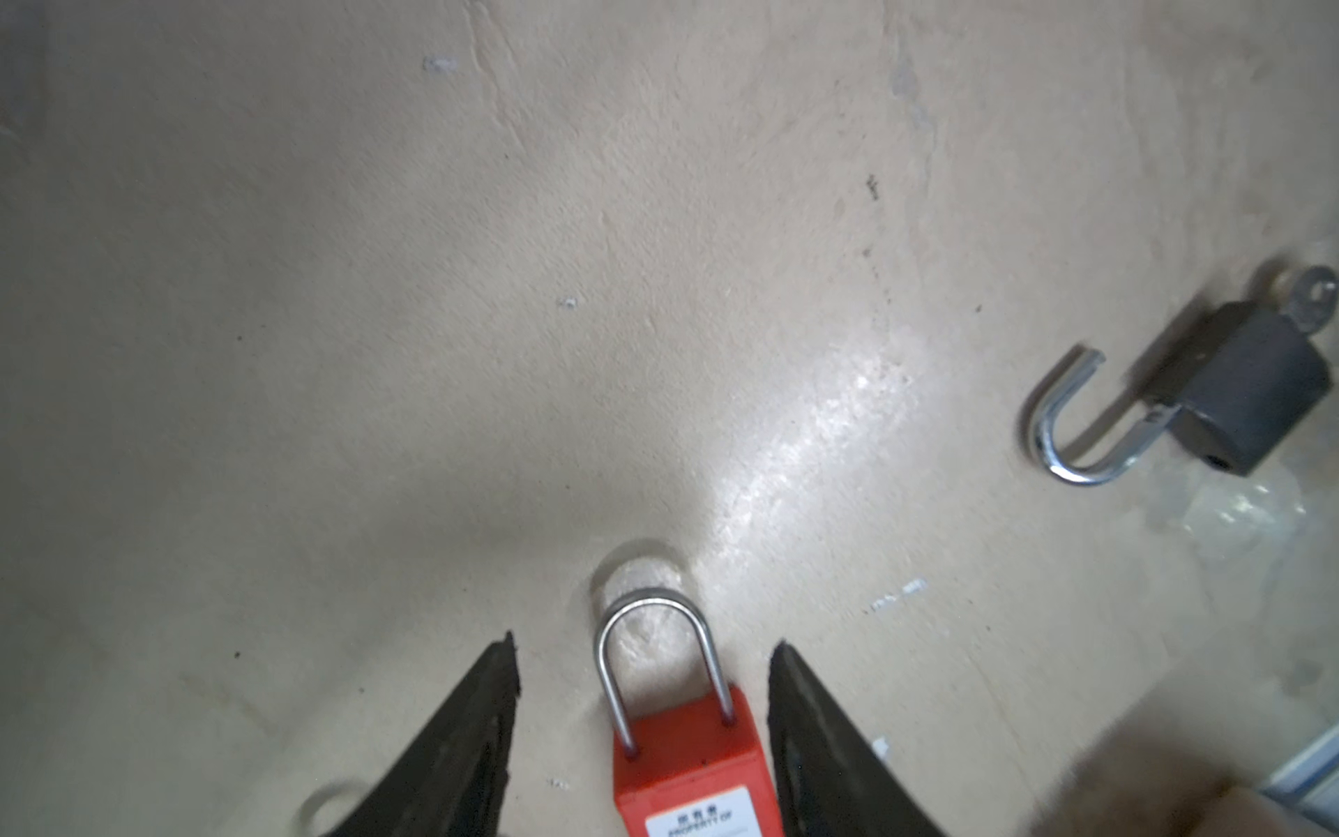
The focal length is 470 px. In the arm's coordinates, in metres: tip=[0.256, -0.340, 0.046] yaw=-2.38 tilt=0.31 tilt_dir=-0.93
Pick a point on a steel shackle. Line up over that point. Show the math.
Steel shackle: pixel (644, 597)
Going straight down, the gripper lands at: (633, 587)
Error right in the image ≈ 0.002 m
Error up in the image ≈ -0.002 m
Image right, in the arm's axes = (cos(yaw), sin(yaw)) = (cos(-2.38), sin(-2.38)) = (-0.724, -0.690)
Image up, in the arm's axes = (-sin(yaw), cos(yaw)) = (0.690, -0.724)
Move = error right × image right + error up × image up = 0.002 × (-0.724, -0.690) + (-0.002) × (0.690, -0.724) = (-0.003, 0.000) m
Goal = tip + move = (0.256, -0.340) + (-0.003, 0.000) = (0.253, -0.340) m
Distance to move = √((-0.003)² + 0.000²) = 0.003 m
Lined up before the move (within 0.02 m)? 0.003 < 0.02, so yes
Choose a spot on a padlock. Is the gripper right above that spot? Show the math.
Padlock: pixel (690, 762)
Going straight down, the gripper lands at: (633, 587)
Error right in the image ≈ 0.014 m
Error up in the image ≈ -0.036 m
Image right, in the arm's axes = (cos(yaw), sin(yaw)) = (cos(-2.38), sin(-2.38)) = (-0.724, -0.690)
Image up, in the arm's axes = (-sin(yaw), cos(yaw)) = (0.690, -0.724)
Move = error right × image right + error up × image up = 0.014 × (-0.724, -0.690) + (-0.036) × (0.690, -0.724) = (-0.035, 0.016) m
Goal = tip + move = (0.256, -0.340) + (-0.035, 0.016) = (0.221, -0.324) m
Distance to move = √((-0.035)² + 0.016²) = 0.038 m
Lined up (within 0.02 m)? 0.038 ≥ 0.02, so no
